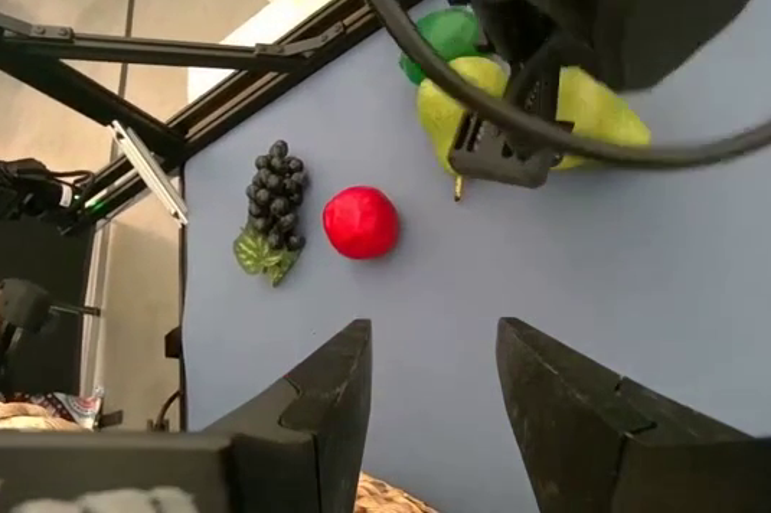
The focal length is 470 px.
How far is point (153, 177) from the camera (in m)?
0.601
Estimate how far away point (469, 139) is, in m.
0.252
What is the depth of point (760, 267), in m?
0.289
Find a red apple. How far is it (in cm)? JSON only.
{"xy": [359, 215], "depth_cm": 39.9}
